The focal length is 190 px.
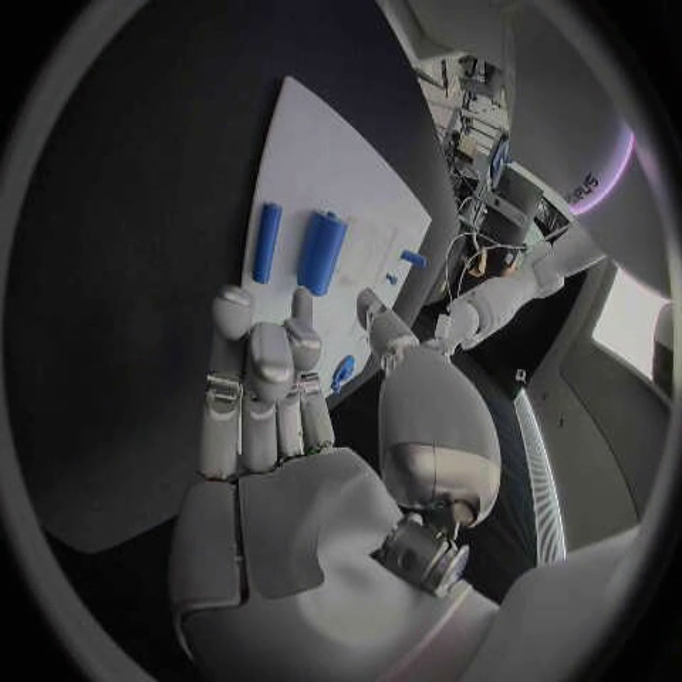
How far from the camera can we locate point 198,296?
5.09 inches

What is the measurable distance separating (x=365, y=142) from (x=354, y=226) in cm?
7.7

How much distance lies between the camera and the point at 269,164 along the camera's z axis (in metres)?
0.113

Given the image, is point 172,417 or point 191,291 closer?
point 191,291

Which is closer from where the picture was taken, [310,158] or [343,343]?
[310,158]

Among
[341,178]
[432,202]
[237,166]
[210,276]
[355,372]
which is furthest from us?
[355,372]

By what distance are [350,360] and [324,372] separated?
67mm

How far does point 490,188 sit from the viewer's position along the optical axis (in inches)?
35.09

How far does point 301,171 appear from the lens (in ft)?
0.435

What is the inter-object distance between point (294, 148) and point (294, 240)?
0.067m

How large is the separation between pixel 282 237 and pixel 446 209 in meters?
0.462

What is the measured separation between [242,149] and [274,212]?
0.045 metres

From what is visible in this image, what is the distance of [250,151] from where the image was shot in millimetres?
102

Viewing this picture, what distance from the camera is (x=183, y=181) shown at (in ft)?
0.267

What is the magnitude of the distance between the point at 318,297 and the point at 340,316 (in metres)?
0.066

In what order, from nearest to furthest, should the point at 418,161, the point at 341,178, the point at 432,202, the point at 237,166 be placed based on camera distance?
the point at 237,166 < the point at 341,178 < the point at 418,161 < the point at 432,202

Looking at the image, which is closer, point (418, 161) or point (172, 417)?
point (172, 417)

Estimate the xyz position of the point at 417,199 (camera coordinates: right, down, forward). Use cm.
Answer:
(13.6, -19.0, 27.4)

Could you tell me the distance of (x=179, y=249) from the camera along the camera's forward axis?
0.101 metres

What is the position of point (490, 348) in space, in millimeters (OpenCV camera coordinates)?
(2315, 110, 2312)

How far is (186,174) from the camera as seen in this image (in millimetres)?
80

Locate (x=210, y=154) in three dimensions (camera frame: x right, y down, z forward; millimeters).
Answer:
(-81, -96, 85)

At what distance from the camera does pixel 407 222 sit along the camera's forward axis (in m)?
0.287
